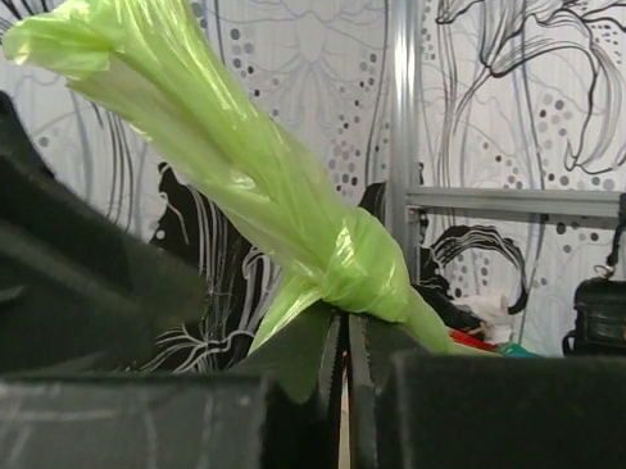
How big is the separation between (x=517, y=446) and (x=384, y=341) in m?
0.062

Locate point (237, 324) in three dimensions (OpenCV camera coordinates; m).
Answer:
(-0.108, 0.131, 0.738)

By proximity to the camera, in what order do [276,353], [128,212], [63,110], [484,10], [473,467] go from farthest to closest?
[484,10], [128,212], [63,110], [276,353], [473,467]

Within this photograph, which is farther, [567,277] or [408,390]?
[567,277]

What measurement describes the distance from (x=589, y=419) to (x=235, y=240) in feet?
2.292

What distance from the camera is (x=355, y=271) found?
0.108 meters

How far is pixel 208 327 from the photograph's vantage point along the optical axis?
712 mm

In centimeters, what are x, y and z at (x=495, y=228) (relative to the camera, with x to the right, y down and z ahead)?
(27.3, -0.9, 73.1)

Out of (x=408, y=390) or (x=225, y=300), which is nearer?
(x=408, y=390)

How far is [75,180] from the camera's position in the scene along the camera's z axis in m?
0.591

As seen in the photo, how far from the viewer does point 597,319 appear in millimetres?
535

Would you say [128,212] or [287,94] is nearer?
[128,212]

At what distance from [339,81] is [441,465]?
31.27 inches

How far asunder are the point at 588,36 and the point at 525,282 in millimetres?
336

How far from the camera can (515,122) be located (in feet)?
2.250

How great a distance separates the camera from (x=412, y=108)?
32.74 inches

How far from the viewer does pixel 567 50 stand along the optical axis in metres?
0.613

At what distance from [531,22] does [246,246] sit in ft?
1.650

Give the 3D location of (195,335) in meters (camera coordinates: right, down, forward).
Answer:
(-0.161, 0.139, 0.702)

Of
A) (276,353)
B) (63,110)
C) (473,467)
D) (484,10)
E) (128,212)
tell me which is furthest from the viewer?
(484,10)

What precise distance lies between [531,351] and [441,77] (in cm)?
44.3

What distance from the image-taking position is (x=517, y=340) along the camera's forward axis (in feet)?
2.355

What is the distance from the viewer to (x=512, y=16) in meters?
0.671
